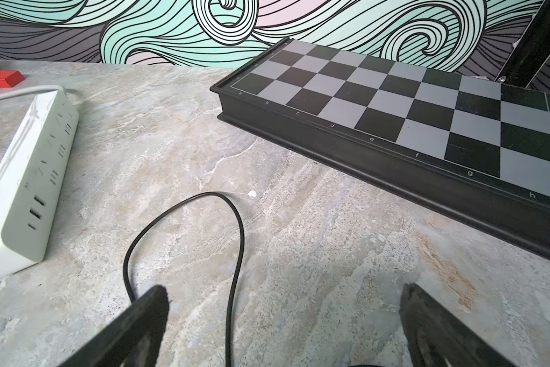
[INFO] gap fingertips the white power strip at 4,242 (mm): 211
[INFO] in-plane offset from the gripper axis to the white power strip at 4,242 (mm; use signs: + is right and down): -198, 34
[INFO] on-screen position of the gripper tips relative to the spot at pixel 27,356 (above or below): above
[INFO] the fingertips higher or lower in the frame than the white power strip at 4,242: lower
